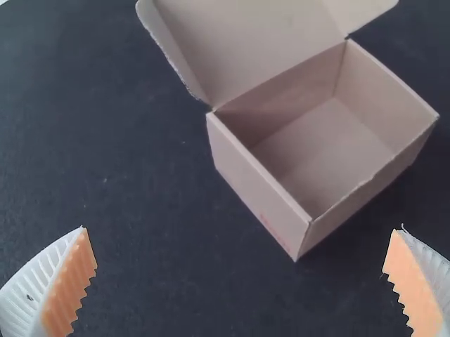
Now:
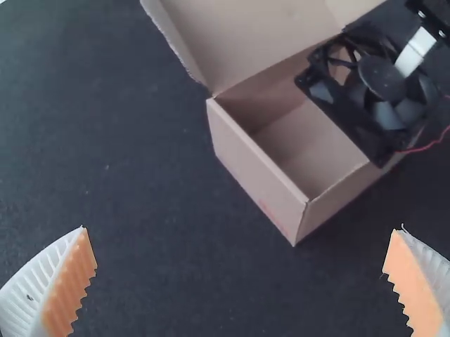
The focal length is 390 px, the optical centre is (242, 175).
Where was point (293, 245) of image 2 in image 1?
[295, 260]
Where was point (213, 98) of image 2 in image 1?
[213, 112]
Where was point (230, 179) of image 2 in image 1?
[230, 193]
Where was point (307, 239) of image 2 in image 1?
[310, 253]
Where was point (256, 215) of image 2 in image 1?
[256, 230]
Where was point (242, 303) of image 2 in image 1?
[243, 319]
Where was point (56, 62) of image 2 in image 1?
[52, 69]
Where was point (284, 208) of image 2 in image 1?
[286, 225]
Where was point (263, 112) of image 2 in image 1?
[263, 124]
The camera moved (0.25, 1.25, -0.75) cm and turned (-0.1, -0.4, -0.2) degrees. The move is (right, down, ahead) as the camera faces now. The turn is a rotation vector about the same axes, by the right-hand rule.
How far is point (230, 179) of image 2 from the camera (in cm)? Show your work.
Match in image 1: (230, 193)
Lens distortion: small
With the camera's turn undone = (230, 193) rotated by (0.1, 0.4, 0.2) degrees = (233, 192)
Disparity in y = 192 - 179 = 13 px
Pixels from centre = 192 - 175 = 17 px
Depth = (focal length × move down - pixels from centre × move ahead) / disparity = (390 × 1.25 - 17 × (-0.75)) / 13 = (487.5 - (-12.75)) / 13 = 500.25 / 13 = 38.5 cm
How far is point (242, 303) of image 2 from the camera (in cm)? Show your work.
Match in image 1: (243, 319)
Lens distortion: too large to triangulate
Depth by eye ≈ 32.4 cm
